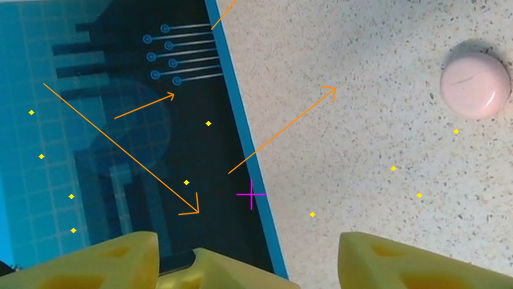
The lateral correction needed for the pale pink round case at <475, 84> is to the right.
